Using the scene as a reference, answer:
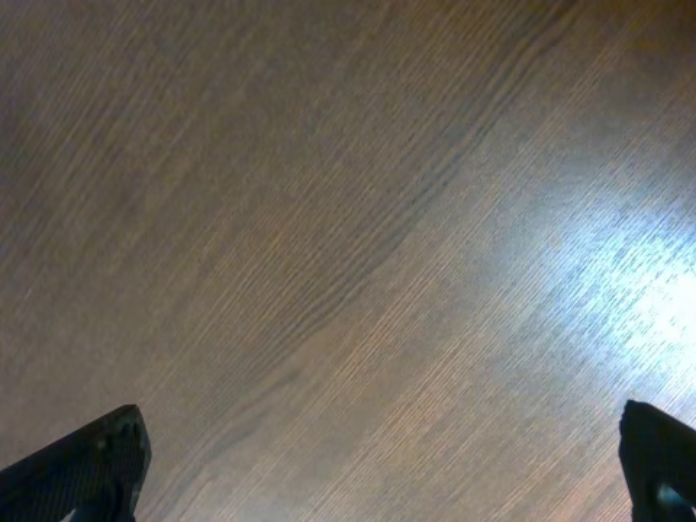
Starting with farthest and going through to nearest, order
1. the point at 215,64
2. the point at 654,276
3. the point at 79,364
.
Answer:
the point at 79,364 → the point at 654,276 → the point at 215,64

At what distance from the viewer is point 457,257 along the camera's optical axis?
29.7 cm

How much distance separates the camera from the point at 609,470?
12.83 inches

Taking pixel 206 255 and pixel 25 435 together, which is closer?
pixel 206 255

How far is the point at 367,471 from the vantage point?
0.330 metres

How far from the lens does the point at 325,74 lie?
0.276 m

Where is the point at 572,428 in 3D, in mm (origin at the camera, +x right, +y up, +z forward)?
(157, -117, 320)

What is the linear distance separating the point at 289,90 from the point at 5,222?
0.634 ft

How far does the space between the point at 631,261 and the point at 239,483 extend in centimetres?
30.5

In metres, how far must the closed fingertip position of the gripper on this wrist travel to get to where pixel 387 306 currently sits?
0.211

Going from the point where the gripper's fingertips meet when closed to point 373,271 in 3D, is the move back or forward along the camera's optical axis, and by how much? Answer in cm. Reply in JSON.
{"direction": "forward", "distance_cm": 20.5}

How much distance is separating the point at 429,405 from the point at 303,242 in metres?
0.139

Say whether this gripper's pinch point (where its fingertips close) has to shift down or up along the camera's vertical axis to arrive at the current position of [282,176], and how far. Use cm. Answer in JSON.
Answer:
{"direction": "up", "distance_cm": 8.6}

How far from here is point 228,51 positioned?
0.275 meters

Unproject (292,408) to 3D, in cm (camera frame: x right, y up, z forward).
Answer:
(-3.7, -10.0, 32.1)

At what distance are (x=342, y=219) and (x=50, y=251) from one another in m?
0.184

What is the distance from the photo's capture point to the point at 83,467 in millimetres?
78

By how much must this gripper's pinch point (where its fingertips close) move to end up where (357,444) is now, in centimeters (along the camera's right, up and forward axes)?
(0.2, -9.2, 23.1)

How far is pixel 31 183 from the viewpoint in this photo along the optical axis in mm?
293

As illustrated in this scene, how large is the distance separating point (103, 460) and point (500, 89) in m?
0.271

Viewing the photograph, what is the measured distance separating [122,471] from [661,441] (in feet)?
0.317

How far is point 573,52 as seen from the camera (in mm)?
270

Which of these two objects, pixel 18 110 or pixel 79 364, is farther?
pixel 79 364

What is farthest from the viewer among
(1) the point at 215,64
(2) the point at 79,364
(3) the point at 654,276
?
(2) the point at 79,364

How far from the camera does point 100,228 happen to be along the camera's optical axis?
298 mm

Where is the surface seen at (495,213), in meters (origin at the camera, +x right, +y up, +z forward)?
(0.093, 0.030, 0.291)
